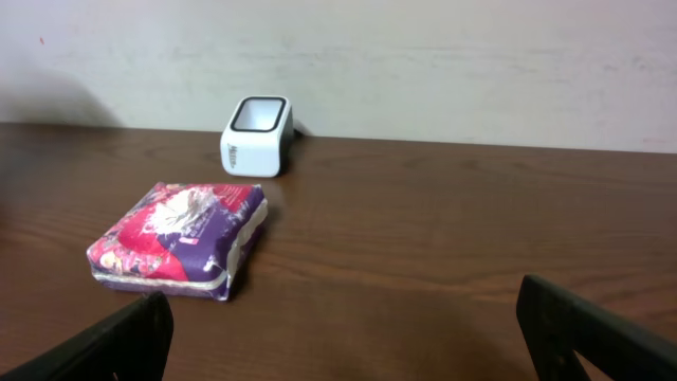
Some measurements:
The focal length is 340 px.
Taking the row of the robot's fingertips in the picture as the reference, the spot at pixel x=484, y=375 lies below it.
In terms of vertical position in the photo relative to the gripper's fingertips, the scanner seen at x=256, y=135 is further up.
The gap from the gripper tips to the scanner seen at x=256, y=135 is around 41.0 cm.
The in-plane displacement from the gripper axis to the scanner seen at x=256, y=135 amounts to 11.2 cm to the left and 5.9 cm down.
